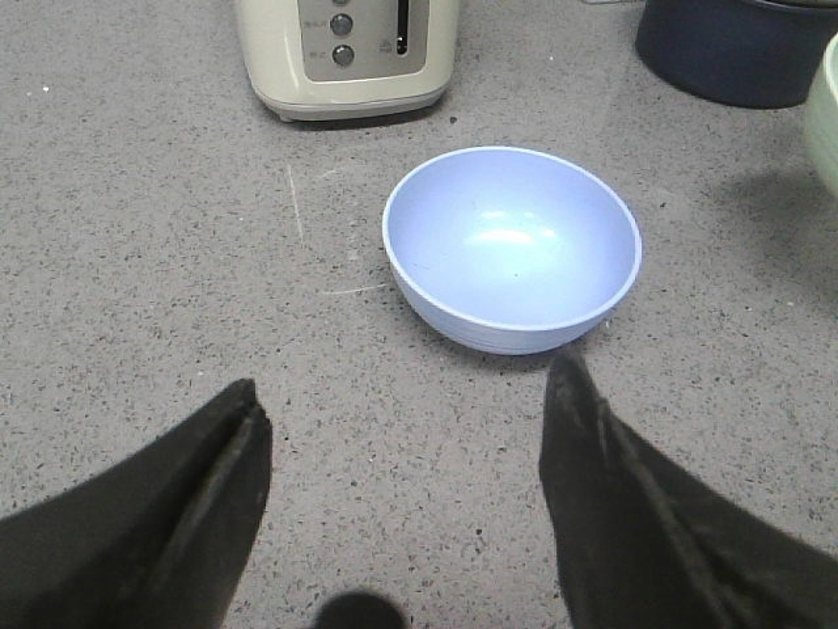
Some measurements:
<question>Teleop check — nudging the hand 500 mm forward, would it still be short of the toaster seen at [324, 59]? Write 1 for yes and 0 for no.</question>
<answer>0</answer>
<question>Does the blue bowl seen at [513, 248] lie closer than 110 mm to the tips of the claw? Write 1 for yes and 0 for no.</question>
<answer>0</answer>
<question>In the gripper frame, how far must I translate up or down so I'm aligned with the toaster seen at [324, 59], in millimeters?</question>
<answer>up: 63 mm</answer>
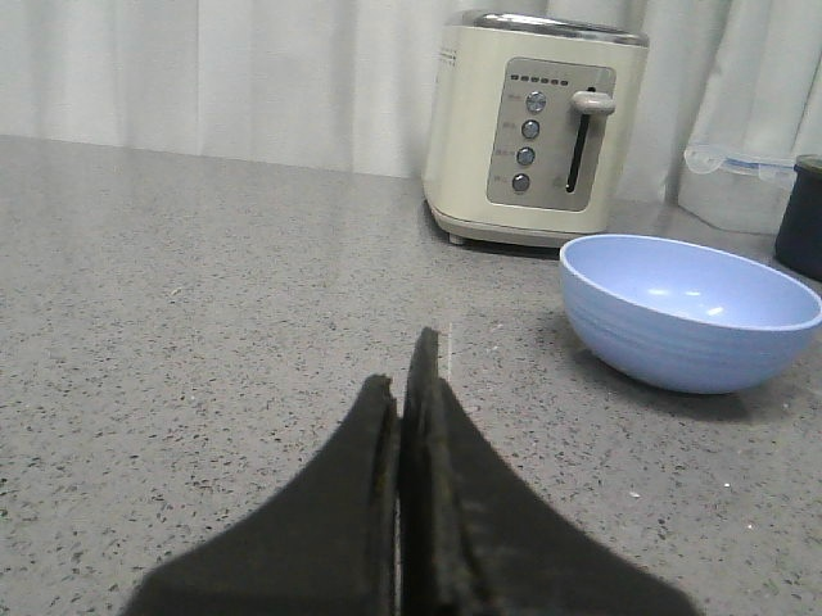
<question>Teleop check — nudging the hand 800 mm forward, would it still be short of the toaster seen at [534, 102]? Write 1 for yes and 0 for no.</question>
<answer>0</answer>
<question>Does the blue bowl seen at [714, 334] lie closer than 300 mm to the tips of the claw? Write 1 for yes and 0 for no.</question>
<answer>1</answer>
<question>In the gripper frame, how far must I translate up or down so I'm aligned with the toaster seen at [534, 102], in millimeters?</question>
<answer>up: 32 mm</answer>
